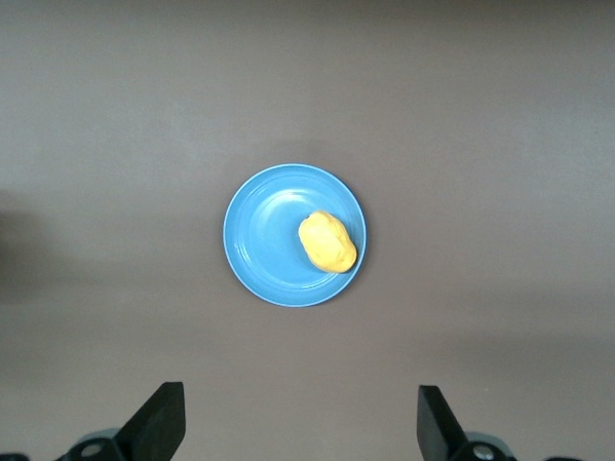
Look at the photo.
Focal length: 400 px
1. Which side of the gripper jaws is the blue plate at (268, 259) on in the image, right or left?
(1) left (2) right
(1)
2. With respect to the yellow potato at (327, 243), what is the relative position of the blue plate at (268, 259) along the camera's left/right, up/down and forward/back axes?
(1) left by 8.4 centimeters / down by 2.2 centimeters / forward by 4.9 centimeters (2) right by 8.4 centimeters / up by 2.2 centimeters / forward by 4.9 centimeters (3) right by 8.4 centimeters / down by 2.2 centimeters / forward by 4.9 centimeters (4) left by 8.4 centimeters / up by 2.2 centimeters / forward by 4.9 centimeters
(1)
